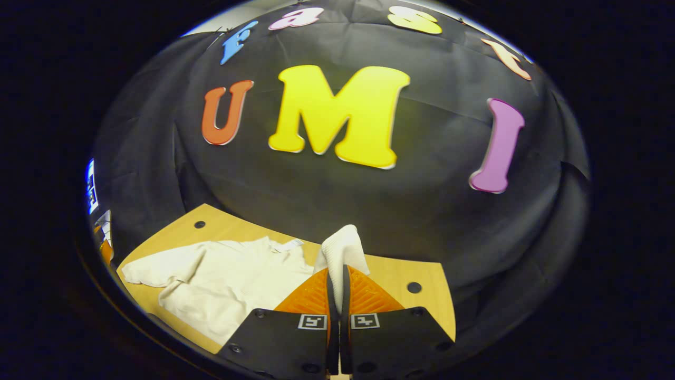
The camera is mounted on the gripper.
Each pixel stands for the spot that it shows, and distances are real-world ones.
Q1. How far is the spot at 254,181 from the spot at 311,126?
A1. 31.8cm.

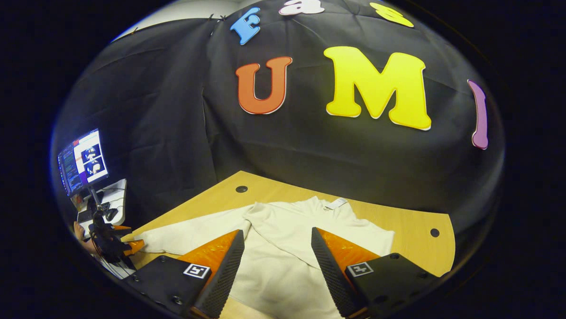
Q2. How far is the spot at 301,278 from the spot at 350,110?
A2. 59.0cm.

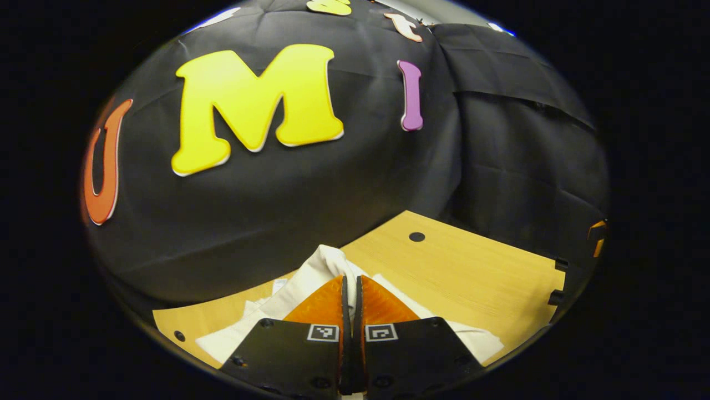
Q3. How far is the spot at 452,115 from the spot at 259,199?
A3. 84.0cm.

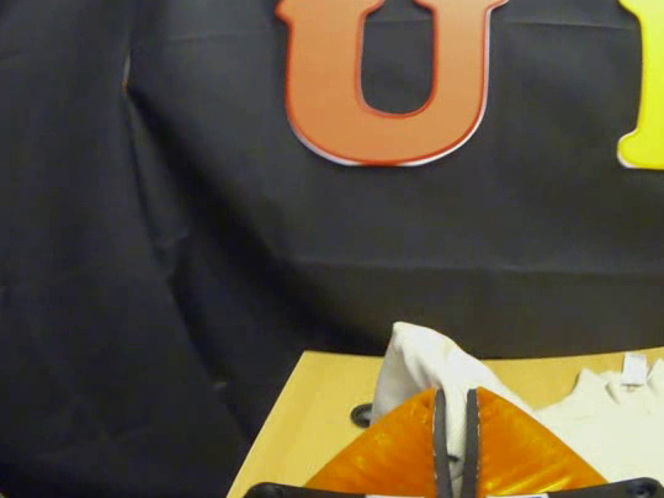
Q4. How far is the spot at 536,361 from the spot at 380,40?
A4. 57.0cm.

